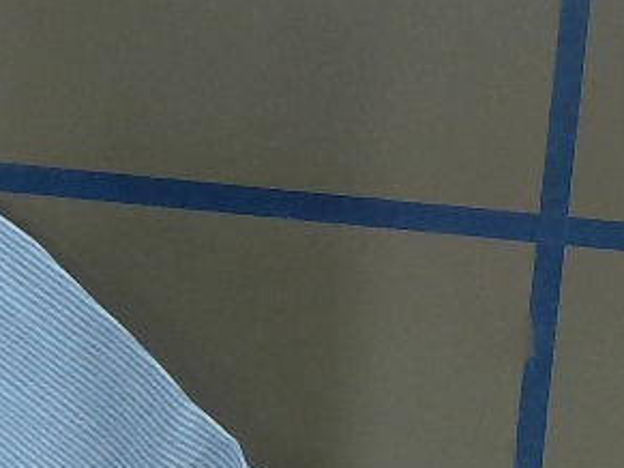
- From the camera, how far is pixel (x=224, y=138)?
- approximately 13.8 inches
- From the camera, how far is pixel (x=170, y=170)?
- approximately 13.9 inches
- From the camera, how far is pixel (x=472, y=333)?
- approximately 13.3 inches
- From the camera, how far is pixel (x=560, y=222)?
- approximately 13.1 inches
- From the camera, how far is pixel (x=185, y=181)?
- approximately 13.8 inches
